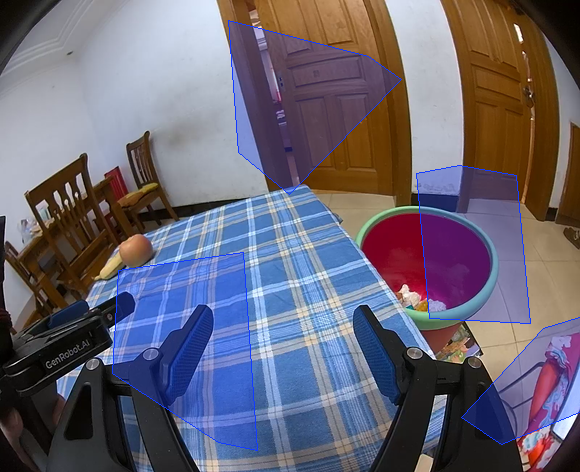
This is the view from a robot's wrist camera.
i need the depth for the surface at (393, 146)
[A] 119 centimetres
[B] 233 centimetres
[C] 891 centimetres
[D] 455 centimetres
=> [A] 119 centimetres
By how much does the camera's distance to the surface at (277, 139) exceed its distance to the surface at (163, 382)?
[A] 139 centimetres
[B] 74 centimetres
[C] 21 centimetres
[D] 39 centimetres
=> [A] 139 centimetres
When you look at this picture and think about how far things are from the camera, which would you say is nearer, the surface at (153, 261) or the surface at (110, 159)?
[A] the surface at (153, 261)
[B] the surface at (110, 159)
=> [A] the surface at (153, 261)
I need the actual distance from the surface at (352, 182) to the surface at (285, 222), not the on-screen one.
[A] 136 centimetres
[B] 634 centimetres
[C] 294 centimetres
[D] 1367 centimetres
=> [A] 136 centimetres
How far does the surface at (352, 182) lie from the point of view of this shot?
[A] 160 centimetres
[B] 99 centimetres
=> [A] 160 centimetres
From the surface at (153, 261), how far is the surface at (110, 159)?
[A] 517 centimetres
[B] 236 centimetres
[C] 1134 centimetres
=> [B] 236 centimetres
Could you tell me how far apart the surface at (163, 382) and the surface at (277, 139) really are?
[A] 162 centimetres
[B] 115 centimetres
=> [A] 162 centimetres
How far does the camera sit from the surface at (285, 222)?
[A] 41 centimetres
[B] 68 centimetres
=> [A] 41 centimetres
